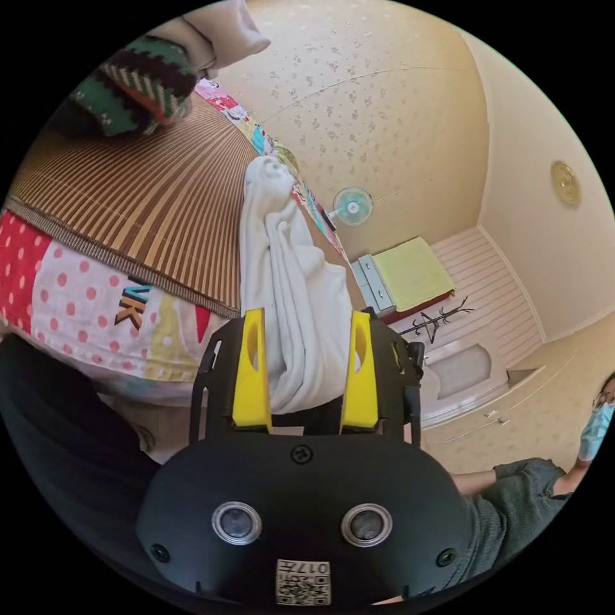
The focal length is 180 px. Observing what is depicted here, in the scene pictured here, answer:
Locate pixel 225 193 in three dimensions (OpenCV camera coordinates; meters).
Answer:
(-0.154, -0.221, 0.270)

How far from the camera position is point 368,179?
151.5cm

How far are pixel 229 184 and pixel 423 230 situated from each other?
2.87 m

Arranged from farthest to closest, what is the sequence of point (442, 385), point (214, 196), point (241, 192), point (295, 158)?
1. point (442, 385)
2. point (295, 158)
3. point (241, 192)
4. point (214, 196)

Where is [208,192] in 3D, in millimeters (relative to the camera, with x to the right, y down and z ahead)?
(-162, -196, 228)

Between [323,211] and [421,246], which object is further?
[421,246]

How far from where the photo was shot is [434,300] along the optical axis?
215.4cm

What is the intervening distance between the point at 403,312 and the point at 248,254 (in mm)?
2525

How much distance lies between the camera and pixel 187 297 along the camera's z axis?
151 mm

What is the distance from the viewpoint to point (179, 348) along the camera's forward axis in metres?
0.14

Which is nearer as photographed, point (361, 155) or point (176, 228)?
point (176, 228)

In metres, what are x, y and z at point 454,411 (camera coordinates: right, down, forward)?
(1.990, 1.332, 1.760)

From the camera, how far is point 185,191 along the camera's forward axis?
0.18 meters

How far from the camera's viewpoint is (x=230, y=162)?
1.112 feet

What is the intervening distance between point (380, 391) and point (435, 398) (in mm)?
2805

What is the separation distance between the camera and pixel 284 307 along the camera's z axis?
0.710 feet

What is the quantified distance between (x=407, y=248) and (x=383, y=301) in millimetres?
938

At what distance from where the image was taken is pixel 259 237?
0.27 m

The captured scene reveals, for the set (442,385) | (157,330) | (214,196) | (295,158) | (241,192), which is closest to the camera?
(157,330)

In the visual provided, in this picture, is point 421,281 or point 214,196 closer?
point 214,196

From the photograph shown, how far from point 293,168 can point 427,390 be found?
294.7 cm

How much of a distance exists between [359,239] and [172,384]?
2.48 metres

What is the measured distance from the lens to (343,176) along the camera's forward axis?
1475 mm
